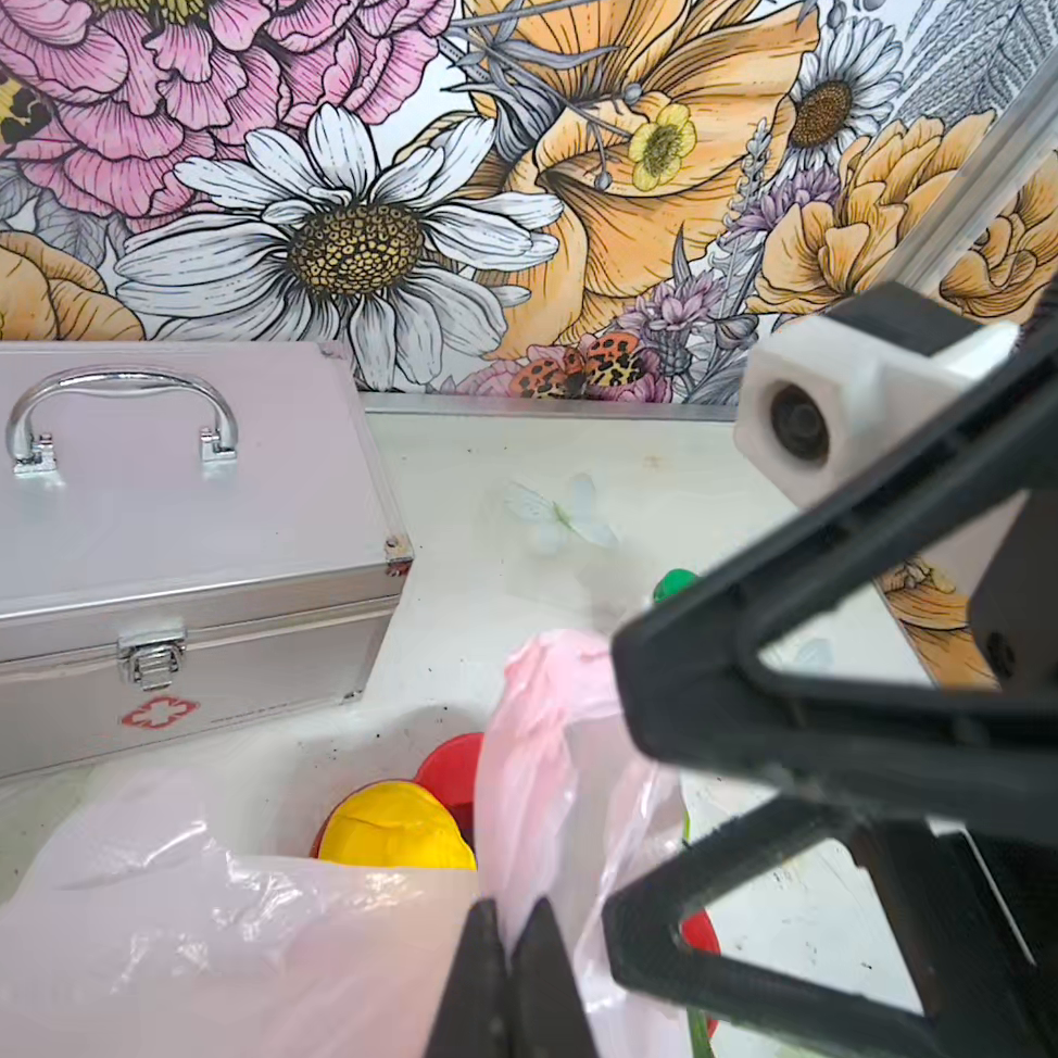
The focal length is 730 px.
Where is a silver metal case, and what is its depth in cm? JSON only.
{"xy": [83, 531], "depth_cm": 33.4}
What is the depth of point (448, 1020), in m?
0.07
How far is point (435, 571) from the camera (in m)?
0.57
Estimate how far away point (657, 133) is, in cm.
57.6
